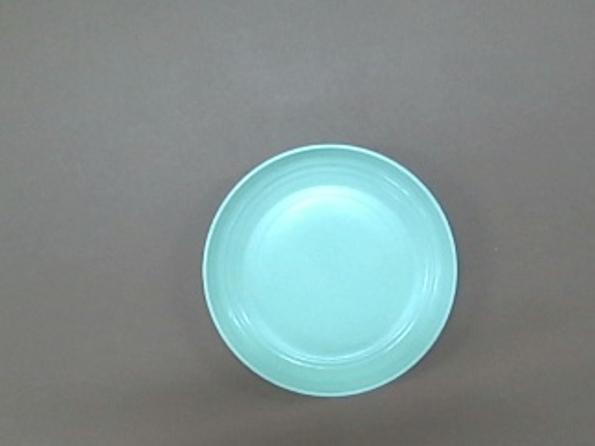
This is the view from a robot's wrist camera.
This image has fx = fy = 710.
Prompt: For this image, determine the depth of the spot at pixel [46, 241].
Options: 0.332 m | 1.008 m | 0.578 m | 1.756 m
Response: 0.578 m

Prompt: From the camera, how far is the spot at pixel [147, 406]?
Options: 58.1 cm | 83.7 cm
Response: 58.1 cm

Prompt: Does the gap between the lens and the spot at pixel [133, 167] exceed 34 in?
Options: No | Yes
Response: No

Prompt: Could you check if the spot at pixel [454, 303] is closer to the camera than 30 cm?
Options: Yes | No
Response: No

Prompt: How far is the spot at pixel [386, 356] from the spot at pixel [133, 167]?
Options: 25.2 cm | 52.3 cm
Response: 25.2 cm

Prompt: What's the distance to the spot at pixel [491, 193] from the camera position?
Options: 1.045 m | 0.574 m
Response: 0.574 m

